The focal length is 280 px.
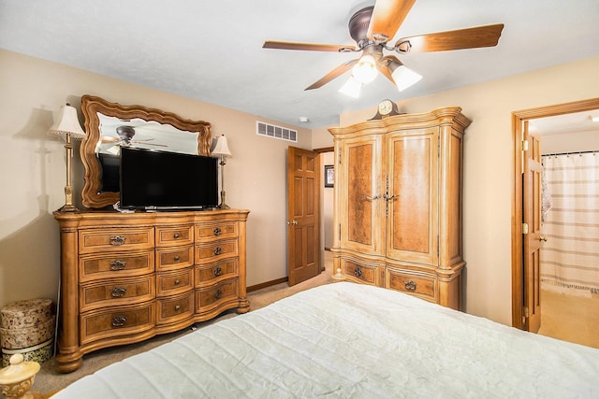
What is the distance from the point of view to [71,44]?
2105mm

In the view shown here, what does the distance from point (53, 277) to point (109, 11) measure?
2196 millimetres

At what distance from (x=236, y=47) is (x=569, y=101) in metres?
2.73

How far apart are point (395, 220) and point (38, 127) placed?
322 centimetres

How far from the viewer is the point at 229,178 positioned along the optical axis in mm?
3658

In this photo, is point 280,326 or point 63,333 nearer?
point 280,326

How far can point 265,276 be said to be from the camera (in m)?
4.09

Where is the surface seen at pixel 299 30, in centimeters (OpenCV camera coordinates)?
(0, -114, 188)

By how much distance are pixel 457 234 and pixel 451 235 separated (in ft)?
0.84

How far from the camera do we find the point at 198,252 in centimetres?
278

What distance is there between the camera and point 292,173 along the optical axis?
163 inches

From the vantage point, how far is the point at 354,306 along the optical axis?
4.97ft

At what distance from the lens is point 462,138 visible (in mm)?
2799

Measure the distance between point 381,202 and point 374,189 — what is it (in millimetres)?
146

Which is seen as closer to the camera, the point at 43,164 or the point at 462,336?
the point at 462,336

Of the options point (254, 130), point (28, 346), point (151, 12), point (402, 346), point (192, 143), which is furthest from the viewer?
point (254, 130)

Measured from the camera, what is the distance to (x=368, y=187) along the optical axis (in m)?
2.83

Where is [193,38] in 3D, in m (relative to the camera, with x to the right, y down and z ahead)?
(-0.76, -1.15, 2.00)

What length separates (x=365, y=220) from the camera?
112 inches

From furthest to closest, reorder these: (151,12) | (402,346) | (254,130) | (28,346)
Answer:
(254,130) → (28,346) → (151,12) → (402,346)

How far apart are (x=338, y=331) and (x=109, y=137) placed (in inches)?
107

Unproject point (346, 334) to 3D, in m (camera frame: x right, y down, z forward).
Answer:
(0.20, 0.58, 1.20)

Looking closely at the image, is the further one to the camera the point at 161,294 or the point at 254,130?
the point at 254,130
